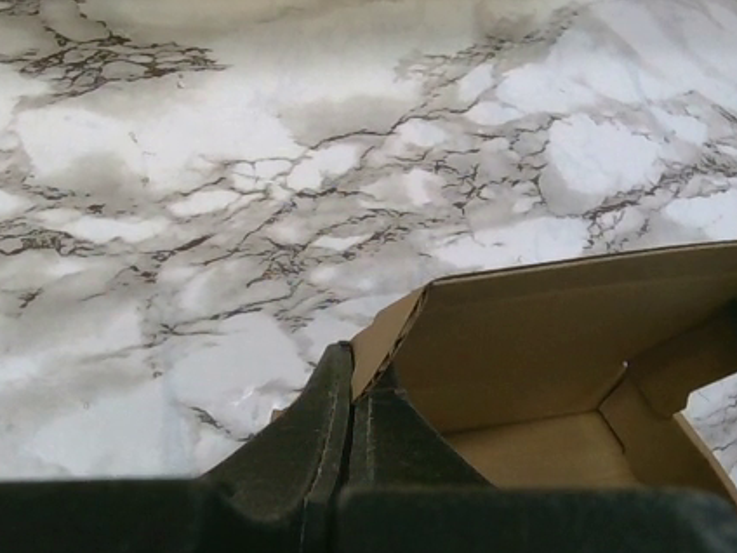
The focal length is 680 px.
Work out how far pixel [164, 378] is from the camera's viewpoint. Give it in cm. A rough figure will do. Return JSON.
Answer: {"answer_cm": 21}
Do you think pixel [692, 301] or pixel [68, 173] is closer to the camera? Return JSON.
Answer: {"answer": "pixel [692, 301]"}
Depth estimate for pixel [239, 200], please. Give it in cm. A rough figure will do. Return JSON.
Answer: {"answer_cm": 24}
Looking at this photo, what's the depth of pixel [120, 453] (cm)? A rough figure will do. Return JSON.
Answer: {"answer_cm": 20}
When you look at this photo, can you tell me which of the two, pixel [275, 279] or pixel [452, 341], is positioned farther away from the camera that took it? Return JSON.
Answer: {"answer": "pixel [275, 279]"}
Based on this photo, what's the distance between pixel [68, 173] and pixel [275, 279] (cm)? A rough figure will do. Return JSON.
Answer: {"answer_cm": 8}
